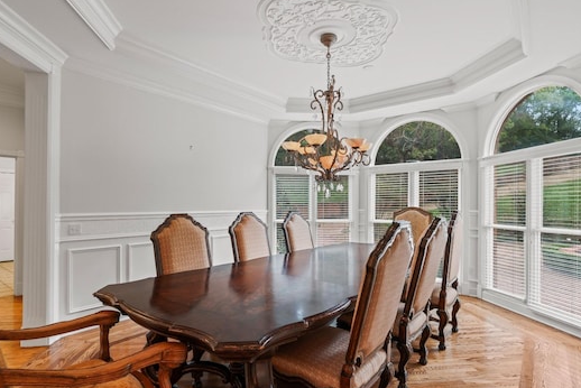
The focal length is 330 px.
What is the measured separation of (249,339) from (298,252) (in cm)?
207

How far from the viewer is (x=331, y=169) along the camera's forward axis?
2.94 meters

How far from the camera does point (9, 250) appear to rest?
682cm

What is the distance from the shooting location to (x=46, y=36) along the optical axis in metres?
2.67

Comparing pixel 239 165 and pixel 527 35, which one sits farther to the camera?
pixel 239 165

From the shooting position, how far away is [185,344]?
1.31 meters

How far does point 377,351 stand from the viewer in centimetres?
170

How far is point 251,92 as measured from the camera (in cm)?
437

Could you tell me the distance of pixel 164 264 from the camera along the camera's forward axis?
2334 mm

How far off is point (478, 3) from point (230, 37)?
78.3 inches

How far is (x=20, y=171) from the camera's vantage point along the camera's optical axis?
14.1 feet

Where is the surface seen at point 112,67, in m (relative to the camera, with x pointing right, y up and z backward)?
(-1.80, 1.27, -3.33)

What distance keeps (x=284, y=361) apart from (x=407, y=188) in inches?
160

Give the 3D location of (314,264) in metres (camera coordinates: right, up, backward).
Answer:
(0.19, -0.58, -2.71)

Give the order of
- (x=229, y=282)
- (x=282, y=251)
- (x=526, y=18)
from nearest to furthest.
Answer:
(x=229, y=282)
(x=526, y=18)
(x=282, y=251)

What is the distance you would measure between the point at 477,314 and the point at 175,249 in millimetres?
3356

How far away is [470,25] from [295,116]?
2650 mm

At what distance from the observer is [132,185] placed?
11.6ft

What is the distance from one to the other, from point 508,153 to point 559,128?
1.82 feet

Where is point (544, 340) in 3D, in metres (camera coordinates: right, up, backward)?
(2.32, -1.34, -3.04)

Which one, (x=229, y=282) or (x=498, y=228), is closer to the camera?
(x=229, y=282)

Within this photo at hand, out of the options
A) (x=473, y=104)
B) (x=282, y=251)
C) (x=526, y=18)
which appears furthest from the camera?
(x=282, y=251)
